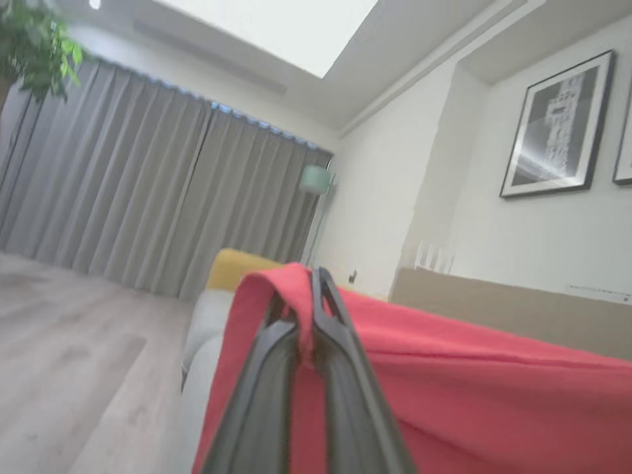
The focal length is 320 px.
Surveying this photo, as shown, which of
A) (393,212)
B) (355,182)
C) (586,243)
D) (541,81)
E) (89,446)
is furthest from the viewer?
(355,182)

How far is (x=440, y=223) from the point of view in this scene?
6.305ft

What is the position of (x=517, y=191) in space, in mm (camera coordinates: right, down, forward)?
(958, -215, 1566)

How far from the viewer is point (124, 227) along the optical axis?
306.4 cm

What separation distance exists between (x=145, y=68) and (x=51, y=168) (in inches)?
51.86

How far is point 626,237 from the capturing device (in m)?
1.10

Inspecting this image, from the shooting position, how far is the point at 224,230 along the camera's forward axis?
3.40m

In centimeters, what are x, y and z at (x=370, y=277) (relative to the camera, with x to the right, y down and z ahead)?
(35.1, 26.2, 207.9)

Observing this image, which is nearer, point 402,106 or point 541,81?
point 541,81

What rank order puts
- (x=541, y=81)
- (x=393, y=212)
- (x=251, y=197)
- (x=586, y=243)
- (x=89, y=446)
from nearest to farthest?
(x=89, y=446), (x=586, y=243), (x=541, y=81), (x=393, y=212), (x=251, y=197)

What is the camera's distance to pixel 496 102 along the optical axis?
1944mm

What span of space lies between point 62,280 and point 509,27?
3.47m

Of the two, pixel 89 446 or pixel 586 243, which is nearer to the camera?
pixel 89 446

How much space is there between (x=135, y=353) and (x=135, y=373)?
25.7 cm

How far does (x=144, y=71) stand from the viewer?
3.12 m

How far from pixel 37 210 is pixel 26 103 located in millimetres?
1000

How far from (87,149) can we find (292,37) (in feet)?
7.18

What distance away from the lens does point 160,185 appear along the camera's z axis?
3.19 meters

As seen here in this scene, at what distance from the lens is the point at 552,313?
985 millimetres

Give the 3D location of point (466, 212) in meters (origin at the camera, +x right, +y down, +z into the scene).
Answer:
(0.855, -0.136, 1.870)

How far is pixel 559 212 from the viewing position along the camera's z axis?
1.36 m

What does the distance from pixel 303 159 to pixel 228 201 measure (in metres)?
0.97
